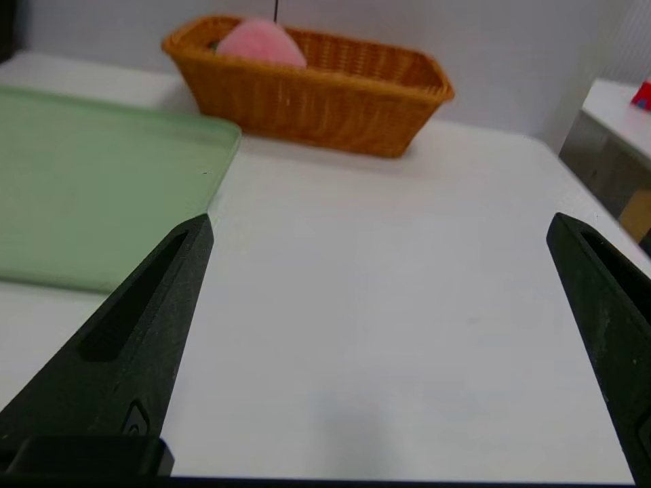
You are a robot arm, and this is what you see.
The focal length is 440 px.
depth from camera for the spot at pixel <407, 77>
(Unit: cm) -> 56.4 cm
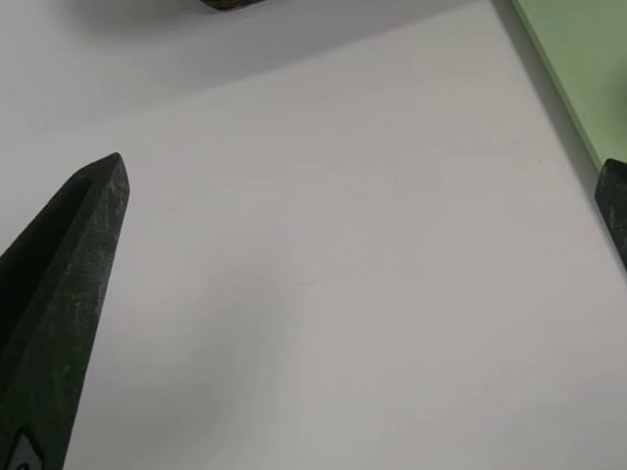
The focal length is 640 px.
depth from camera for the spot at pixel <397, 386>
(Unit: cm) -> 29.8 cm
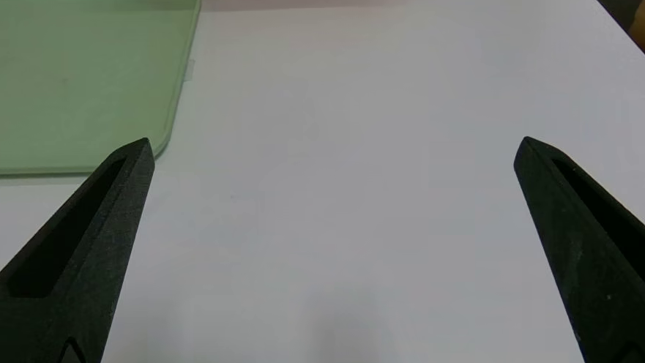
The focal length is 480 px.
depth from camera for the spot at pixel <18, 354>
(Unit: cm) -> 6.2 cm
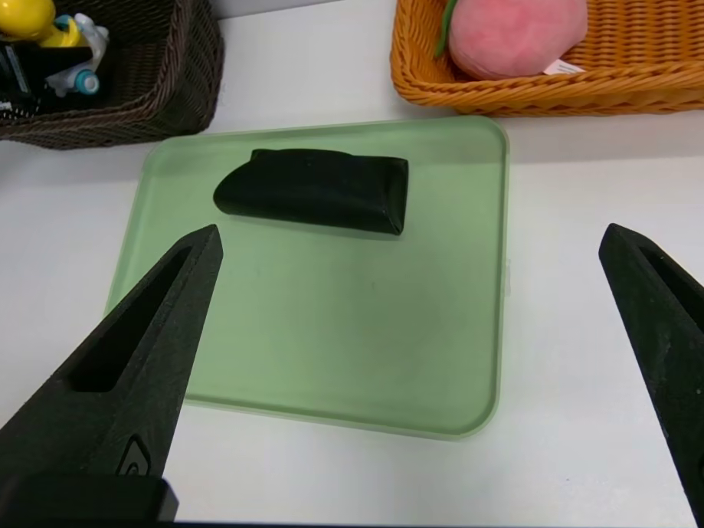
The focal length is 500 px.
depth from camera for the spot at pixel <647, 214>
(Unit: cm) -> 37.1 cm
